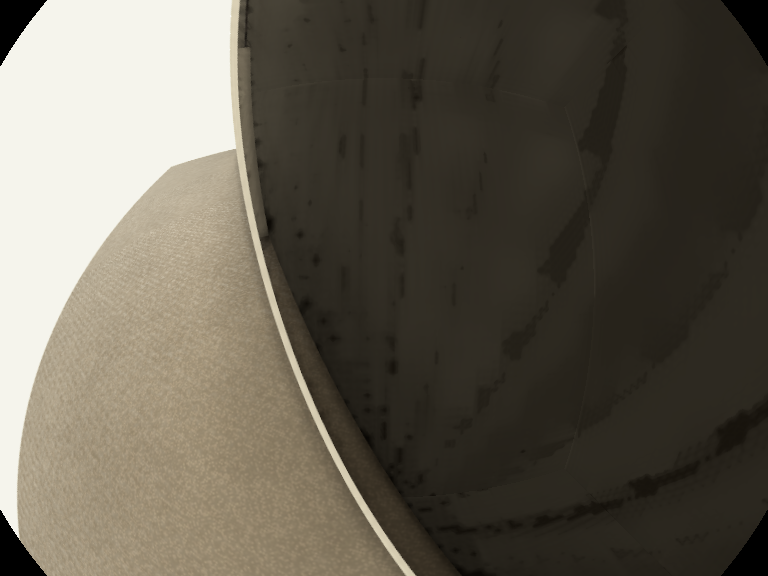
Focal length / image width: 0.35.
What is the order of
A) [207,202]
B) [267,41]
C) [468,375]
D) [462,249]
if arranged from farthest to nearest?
[207,202]
[267,41]
[468,375]
[462,249]

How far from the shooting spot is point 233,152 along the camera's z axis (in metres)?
3.316

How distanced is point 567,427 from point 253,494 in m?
0.562

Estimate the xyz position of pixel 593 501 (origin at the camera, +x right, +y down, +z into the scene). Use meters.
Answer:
(0.094, 0.096, 0.065)

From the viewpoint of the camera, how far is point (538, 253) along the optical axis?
0.258 ft

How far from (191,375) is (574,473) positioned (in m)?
0.789

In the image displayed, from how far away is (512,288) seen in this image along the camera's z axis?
0.306ft

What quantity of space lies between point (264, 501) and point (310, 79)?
2.172 ft

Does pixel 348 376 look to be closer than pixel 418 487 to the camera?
No

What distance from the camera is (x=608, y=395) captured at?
6.2 cm

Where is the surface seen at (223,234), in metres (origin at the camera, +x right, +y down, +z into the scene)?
(-0.812, -0.271, 1.166)

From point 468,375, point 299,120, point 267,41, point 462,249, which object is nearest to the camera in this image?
point 462,249

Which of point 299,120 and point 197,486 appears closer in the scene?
point 299,120

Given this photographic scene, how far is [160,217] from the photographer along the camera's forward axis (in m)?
1.404

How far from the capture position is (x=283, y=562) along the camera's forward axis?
27.0 cm

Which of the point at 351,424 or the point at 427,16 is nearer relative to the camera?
the point at 427,16

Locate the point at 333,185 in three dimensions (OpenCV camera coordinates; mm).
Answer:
(-46, -93, 227)

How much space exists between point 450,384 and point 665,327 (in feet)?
0.407

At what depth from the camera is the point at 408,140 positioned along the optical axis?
119 millimetres

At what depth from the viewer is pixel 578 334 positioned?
7.1 cm

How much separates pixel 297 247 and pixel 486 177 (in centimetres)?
45.1

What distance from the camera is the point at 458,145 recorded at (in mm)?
93

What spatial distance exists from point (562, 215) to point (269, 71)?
23.06 inches
